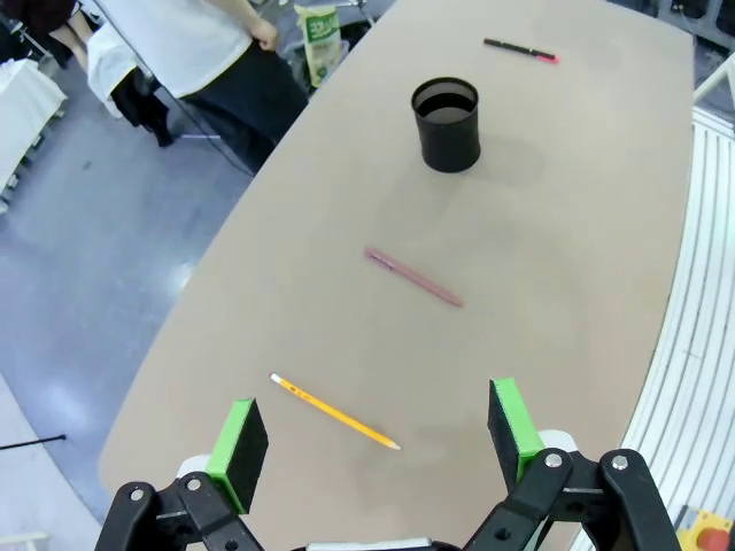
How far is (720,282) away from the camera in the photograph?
51.2cm

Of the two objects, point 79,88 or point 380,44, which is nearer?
point 380,44

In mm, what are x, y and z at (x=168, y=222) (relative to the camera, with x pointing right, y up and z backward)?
(-1047, 315, -1966)

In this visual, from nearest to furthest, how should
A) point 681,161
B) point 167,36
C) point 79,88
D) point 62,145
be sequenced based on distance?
point 681,161, point 167,36, point 62,145, point 79,88

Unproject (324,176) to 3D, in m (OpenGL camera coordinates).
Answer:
(-0.067, 0.155, -0.590)

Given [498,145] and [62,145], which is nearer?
[498,145]

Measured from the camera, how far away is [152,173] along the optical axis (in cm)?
215.2

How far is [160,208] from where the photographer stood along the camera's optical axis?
6.630ft

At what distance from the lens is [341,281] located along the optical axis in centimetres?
52.3

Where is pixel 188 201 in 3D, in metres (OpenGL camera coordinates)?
(-0.937, 0.421, -1.981)

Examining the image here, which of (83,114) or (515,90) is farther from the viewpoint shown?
(83,114)

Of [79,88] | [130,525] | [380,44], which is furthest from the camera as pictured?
[79,88]

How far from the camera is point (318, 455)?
1.480 ft

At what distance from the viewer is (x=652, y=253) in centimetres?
43.7

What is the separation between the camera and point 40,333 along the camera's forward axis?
197.2 centimetres

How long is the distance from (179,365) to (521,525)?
21.82 inches

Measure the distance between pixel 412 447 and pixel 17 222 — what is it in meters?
3.67

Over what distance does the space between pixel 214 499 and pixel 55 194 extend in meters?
3.37

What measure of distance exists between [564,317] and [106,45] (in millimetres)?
2300

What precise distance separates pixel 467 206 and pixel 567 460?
45.7cm

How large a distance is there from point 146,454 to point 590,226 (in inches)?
26.57

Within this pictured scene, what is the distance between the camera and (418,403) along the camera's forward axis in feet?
1.47

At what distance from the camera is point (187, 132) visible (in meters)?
2.21
